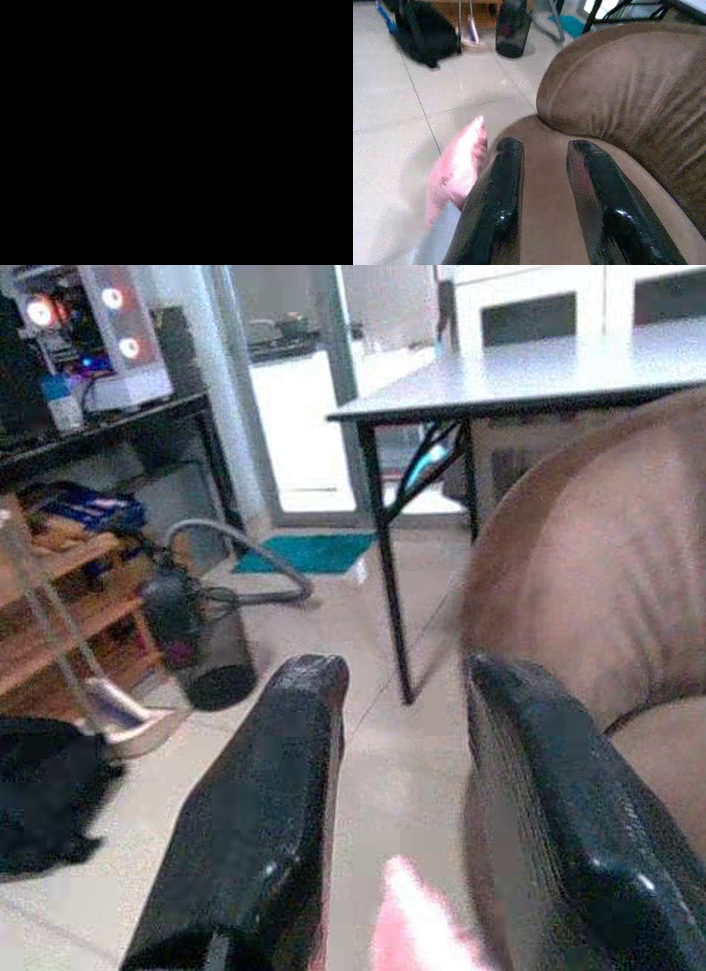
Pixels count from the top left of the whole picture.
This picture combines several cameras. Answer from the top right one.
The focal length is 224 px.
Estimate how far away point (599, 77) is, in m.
0.567
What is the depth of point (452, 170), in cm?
56.2
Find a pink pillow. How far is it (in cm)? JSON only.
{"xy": [457, 168], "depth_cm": 56.3}
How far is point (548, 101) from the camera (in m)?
0.612
